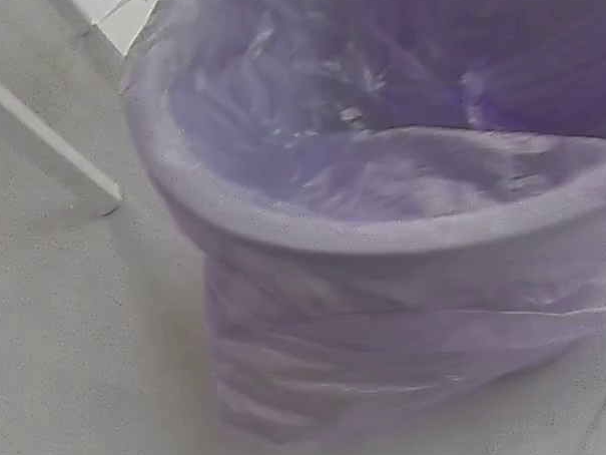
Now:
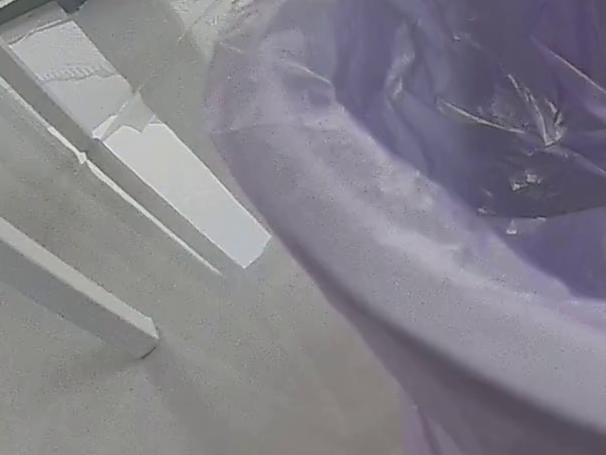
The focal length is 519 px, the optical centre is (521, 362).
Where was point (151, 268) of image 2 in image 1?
[125, 143]
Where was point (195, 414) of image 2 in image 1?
[140, 262]
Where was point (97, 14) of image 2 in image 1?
out of view
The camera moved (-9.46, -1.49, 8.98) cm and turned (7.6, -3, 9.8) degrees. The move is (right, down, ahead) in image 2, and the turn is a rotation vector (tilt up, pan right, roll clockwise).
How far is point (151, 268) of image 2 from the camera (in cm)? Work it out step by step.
Match in image 1: (125, 143)
Lens distortion: too large to triangulate
Depth ≈ 38.5 cm
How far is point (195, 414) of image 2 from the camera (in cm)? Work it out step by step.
Match in image 1: (140, 262)
Lens distortion: too large to triangulate
Depth ≈ 32.5 cm
